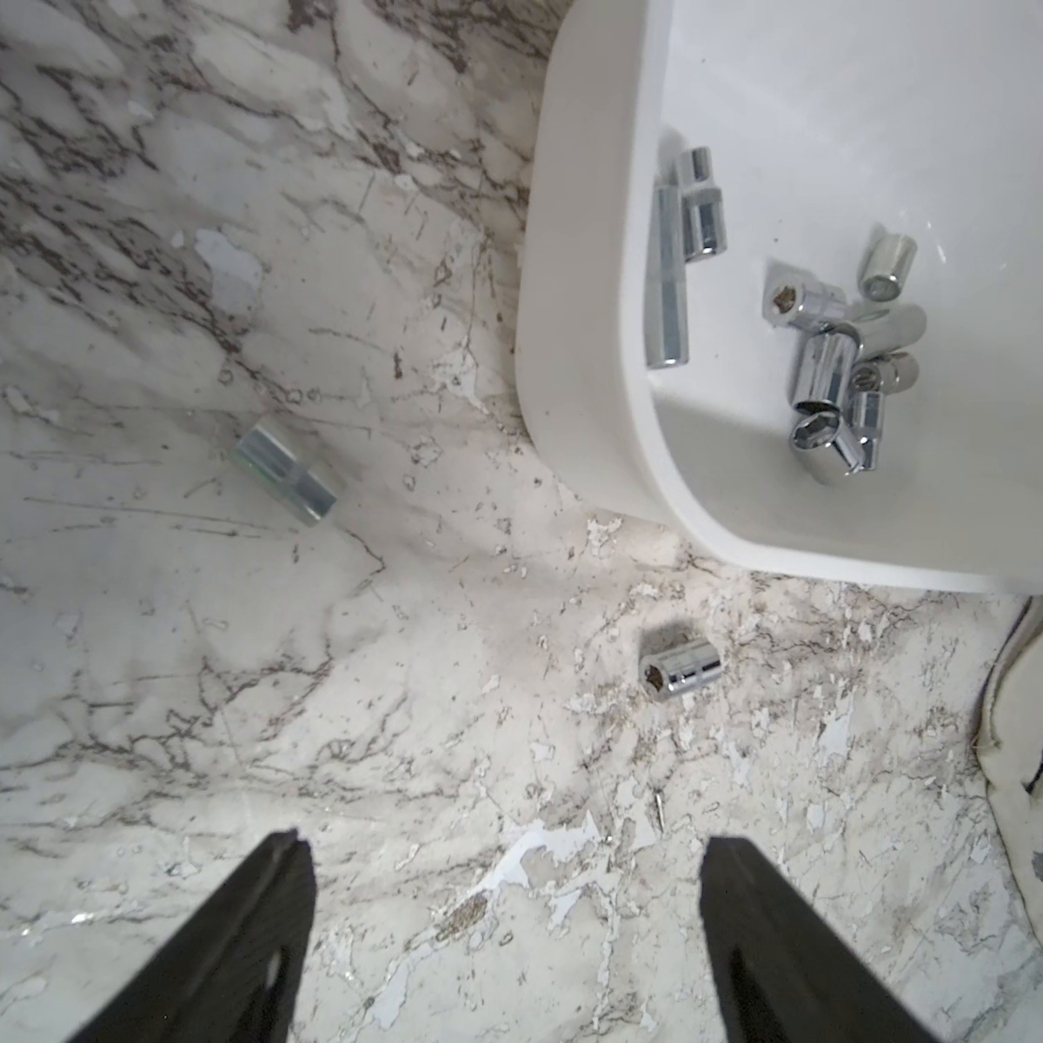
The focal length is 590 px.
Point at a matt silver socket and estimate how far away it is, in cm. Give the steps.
Position in the image: (679, 671)
Edges: (642, 682), (720, 657)
Size in pixels = √((720 − 642)² + (682 − 657)²) = 82 px
Actual size ≈ 2.9 cm
Depth = focal length × actual size ÷ size in pixels = 590 × 2.9 ÷ 82 = 20.9 cm
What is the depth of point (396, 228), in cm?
15.2
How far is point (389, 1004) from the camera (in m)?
0.172
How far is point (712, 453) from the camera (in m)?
0.212
